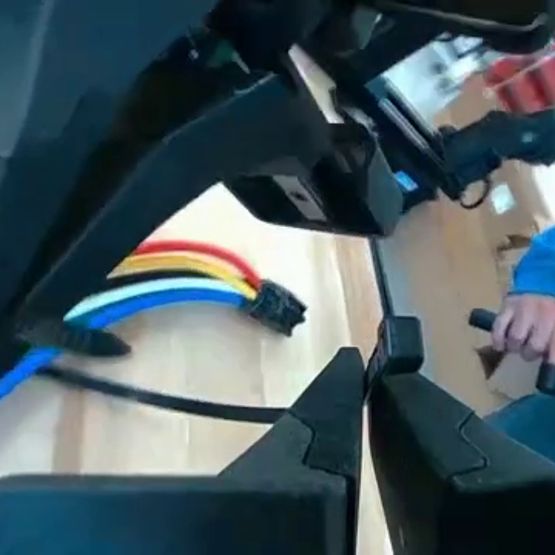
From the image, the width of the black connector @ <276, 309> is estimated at two centimetres.
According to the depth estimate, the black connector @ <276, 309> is twenty-five centimetres from the camera.
